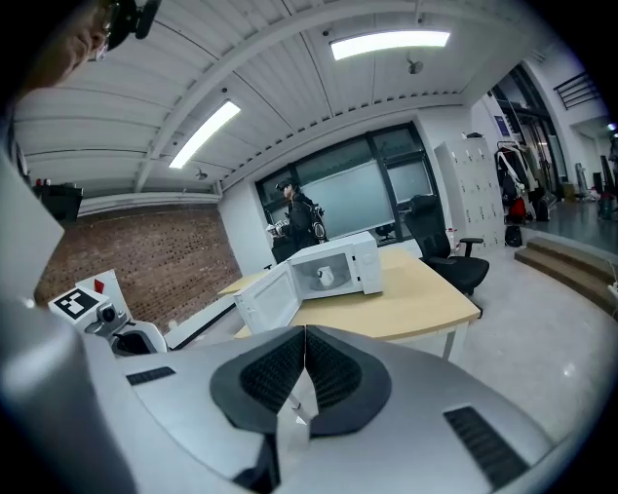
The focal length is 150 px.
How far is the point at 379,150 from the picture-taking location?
2.504m

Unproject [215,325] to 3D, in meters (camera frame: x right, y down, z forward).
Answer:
(-1.801, 1.517, 2.346)

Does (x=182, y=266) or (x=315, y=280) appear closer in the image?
(x=315, y=280)

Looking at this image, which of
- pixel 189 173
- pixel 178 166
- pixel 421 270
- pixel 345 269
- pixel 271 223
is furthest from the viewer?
pixel 271 223

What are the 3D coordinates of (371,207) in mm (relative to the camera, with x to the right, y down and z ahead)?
(1246, -798, 2762)

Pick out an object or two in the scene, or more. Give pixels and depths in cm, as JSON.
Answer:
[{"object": "cup", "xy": [327, 279], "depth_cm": 77.4}, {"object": "person", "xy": [297, 222], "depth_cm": 165.0}]

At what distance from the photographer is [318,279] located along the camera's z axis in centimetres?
95.1

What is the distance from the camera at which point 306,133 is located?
237.9cm

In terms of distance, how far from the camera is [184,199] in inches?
88.05

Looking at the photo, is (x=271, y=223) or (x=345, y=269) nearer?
(x=345, y=269)

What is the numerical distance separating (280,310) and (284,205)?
9.584ft

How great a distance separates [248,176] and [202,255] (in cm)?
194.7

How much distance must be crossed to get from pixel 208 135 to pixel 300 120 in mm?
1539

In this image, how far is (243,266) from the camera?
3510 millimetres

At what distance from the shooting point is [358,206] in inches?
111.55

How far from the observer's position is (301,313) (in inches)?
27.19

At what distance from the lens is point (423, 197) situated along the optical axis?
1.238 meters

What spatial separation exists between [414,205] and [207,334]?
351.8cm
